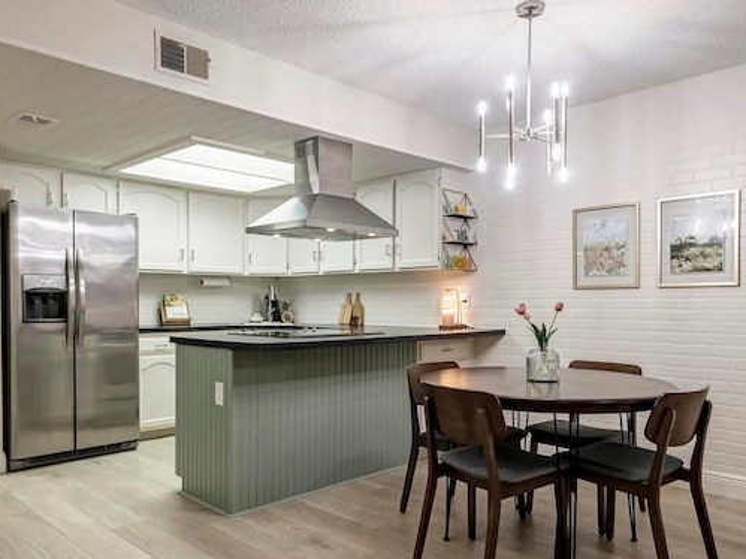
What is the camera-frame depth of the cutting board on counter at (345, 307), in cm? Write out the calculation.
Opposite edges: (348, 292), (343, 326)
Actual size parallel to the image plane ~ 32.3 cm
Size in pixels = sqrt((348 - 343)**2 + (326 - 292)**2) = 34 px
Focal length ~ 580 px
Distance = focal length * actual size / size in pixels = 580 * 32.3 / 34 = 551.0 cm
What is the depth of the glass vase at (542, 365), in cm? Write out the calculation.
Opposite edges: (525, 365), (559, 365)
Actual size parallel to the image plane ~ 16.6 cm
Size in pixels = 559 - 525 = 34 px
Distance = focal length * actual size / size in pixels = 580 * 16.6 / 34 = 283.2 cm
